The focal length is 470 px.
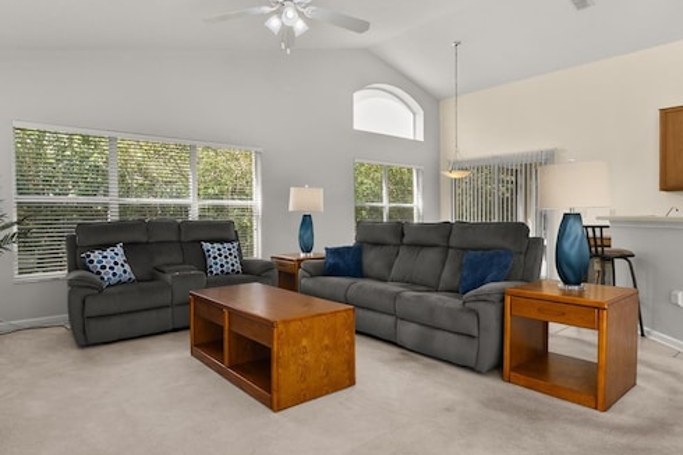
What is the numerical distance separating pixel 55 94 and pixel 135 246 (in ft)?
5.51

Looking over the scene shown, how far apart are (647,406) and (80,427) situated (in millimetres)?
3025

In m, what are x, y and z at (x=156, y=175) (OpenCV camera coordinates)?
(-2.09, -0.59, 5.13)

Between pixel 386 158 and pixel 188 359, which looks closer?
pixel 188 359

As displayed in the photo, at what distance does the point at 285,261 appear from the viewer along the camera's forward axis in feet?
17.2

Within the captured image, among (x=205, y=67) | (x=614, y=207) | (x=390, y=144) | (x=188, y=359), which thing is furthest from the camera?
(x=390, y=144)

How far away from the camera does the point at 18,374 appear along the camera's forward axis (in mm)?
3047

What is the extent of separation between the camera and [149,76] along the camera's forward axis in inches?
196

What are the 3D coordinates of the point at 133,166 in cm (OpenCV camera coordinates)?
(-228, -66, 496)

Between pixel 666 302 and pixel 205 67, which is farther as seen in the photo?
pixel 205 67

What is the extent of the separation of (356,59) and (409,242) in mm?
3668

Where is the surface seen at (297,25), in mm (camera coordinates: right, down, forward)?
(-322, -1461, 3330)

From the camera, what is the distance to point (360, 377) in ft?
10.1

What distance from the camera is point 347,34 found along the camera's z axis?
5.88 meters

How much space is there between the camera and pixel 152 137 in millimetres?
5028

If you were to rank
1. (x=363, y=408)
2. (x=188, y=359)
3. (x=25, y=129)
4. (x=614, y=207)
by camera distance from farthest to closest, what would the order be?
(x=614, y=207) → (x=25, y=129) → (x=188, y=359) → (x=363, y=408)

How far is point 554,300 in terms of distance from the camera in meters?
2.81

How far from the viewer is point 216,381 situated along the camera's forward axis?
2.97 m

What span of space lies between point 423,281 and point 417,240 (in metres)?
0.43

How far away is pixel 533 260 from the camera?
11.8 ft

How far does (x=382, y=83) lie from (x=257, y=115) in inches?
96.5

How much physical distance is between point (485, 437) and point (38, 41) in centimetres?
466

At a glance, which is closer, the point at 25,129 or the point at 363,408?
the point at 363,408
